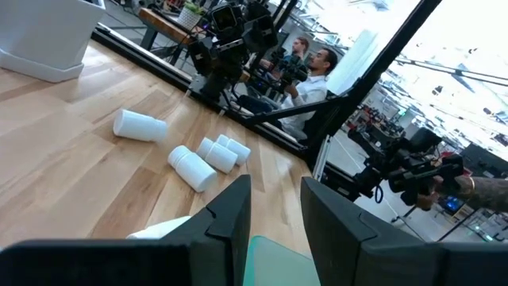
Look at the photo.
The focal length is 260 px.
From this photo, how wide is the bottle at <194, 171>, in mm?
The width across the bottle at <194, 171> works out to 41 millimetres.

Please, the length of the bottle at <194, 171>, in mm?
The estimate for the length of the bottle at <194, 171> is 79 millimetres.

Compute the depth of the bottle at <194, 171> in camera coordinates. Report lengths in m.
The camera sees the bottle at <194, 171> at a depth of 0.378 metres.

